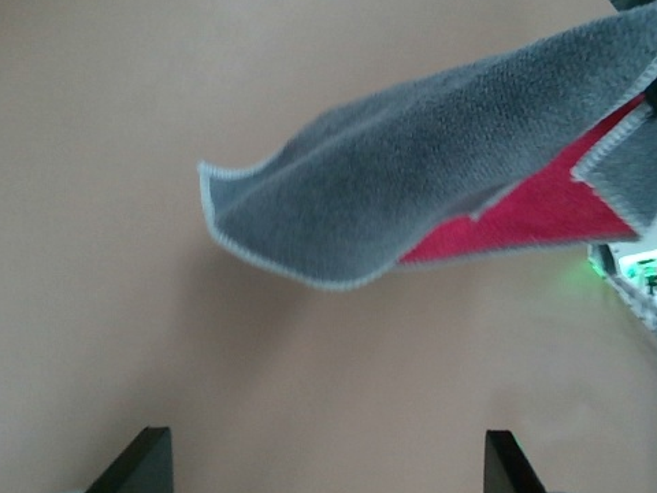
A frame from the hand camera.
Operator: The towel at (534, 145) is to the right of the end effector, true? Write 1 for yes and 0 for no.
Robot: 1
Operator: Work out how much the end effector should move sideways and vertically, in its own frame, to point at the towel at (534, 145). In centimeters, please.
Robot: You'd move 8.8cm right and 9.8cm up.
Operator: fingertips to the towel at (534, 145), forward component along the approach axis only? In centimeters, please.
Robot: Close to 8.8cm.
